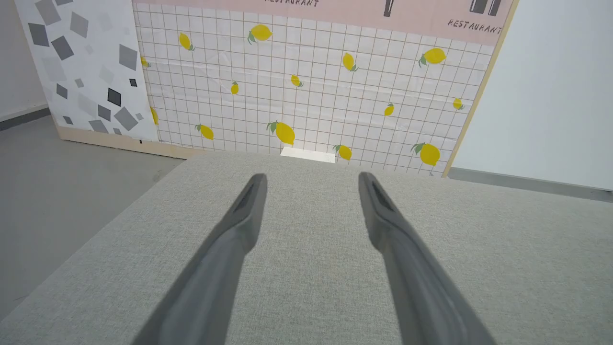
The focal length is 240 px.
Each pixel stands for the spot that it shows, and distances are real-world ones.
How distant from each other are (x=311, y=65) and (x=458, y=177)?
838 mm

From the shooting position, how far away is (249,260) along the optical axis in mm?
238

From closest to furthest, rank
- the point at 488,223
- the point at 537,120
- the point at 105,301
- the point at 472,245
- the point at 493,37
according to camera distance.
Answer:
the point at 105,301 < the point at 472,245 < the point at 488,223 < the point at 493,37 < the point at 537,120

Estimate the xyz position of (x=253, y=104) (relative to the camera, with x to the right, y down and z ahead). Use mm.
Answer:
(-190, -220, 869)

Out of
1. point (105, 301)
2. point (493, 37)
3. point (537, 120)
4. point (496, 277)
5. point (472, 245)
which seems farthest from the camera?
point (537, 120)

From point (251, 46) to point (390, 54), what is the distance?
44.7cm

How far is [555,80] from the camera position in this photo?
848 millimetres

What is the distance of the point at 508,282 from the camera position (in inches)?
9.16

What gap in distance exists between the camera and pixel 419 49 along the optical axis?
0.723m

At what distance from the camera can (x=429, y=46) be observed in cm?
71.4

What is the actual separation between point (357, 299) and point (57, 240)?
850mm

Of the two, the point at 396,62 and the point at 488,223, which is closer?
the point at 488,223

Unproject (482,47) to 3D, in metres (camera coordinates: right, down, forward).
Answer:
(0.542, -0.355, 0.697)

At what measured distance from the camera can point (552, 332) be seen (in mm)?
191

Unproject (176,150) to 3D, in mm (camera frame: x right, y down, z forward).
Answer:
(-547, -58, 1001)

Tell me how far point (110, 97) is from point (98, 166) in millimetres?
279

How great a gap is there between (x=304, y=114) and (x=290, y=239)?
2.156 ft

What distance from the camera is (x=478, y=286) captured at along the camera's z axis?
0.747 ft

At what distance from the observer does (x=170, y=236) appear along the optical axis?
0.263m

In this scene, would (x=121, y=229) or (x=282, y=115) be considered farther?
(x=282, y=115)

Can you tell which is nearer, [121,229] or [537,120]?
[121,229]

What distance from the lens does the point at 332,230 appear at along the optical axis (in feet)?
0.920

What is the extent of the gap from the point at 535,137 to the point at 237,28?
49.32 inches
